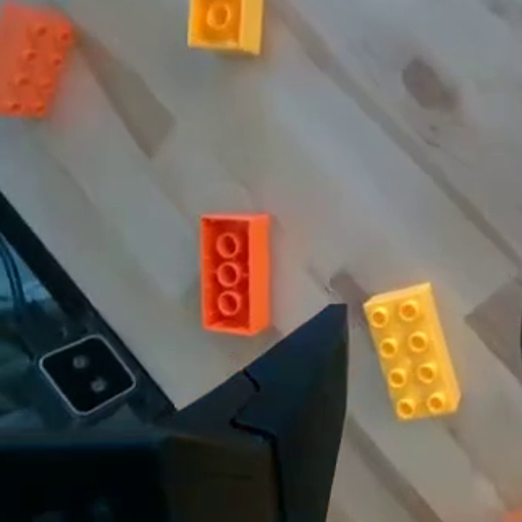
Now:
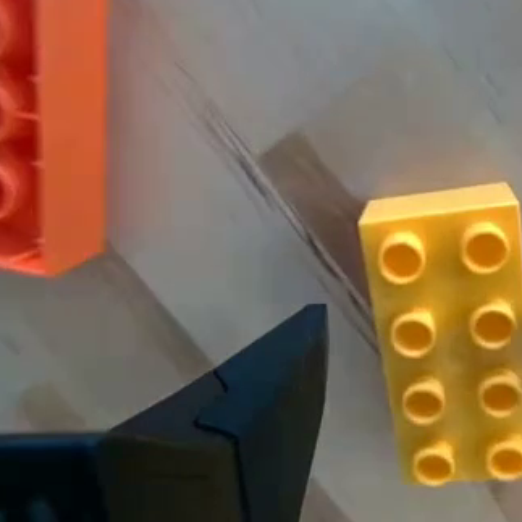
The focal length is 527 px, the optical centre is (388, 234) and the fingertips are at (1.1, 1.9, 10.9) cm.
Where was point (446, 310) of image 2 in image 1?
[399, 337]
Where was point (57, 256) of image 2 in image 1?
[254, 326]
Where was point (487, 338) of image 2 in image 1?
[416, 347]
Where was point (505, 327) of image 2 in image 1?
[421, 342]
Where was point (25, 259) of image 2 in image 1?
[242, 328]
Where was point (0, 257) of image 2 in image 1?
[233, 328]
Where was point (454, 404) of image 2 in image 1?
[410, 378]
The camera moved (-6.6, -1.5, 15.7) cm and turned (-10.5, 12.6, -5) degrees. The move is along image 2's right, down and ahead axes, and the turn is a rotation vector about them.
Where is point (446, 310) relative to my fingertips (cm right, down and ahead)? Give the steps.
Match in image 1: (399, 337)
Lens distortion: small
Without the rotation = (399, 337) rotated by (10.5, -12.6, 5) degrees = (278, 235)
Disparity in x = 278 - 446 = -168 px
Pixels from centre = 278 - 388 = -110 px
Depth = (focal length · move right - pixels from centre · move ahead) / disparity = (527 · (-6.6) - (-110) · 15.7) / (-168) = (-3478.2 - (-1727)) / (-168) = -1751.2 / (-168) = 10.4 cm
Right of the camera = (x - centre x) · depth / focal length = (446 - 388) · 10.4 / 527 = 1.1 cm
Down from the camera = (y - centre y) · depth / focal length = (310 - 234) · 10.4 / 527 = 1.5 cm
Offset = (right, down, depth) - fingertips = (1.1, 1.5, 10.4) - (1.1, 1.9, 10.9) = (0.0, -0.4, -0.5) cm
If I closed now, would that point be between the fingertips? yes
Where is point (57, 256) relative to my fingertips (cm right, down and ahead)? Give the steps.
Match in image 1: (254, 326)
Lens distortion: small
Without the rotation = (254, 326) rotated by (10.5, -12.6, 5) degrees = (120, 214)
Disparity in x = 120 - 57 = 63 px
Pixels from centre = 120 - 388 = -268 px
Depth = (focal length · move right - pixels from centre · move ahead) / disparity = (527 · (-6.6) - (-268) · 15.7) / 63 = (-3478.2 - (-4207.6)) / 63 = 729.4 / 63 = 11.6 cm
Right of the camera = (x - centre x) · depth / focal length = (57 - 388) · 11.6 / 527 = -7.3 cm
Down from the camera = (y - centre y) · depth / focal length = (256 - 234) · 11.6 / 527 = 0.5 cm
Offset = (right, down, depth) - fingertips = (-7.3, 0.5, 11.6) - (1.1, 1.9, 10.9) = (-8.4, -1.4, 0.7) cm
If I closed now, would that point be between the fingertips? no
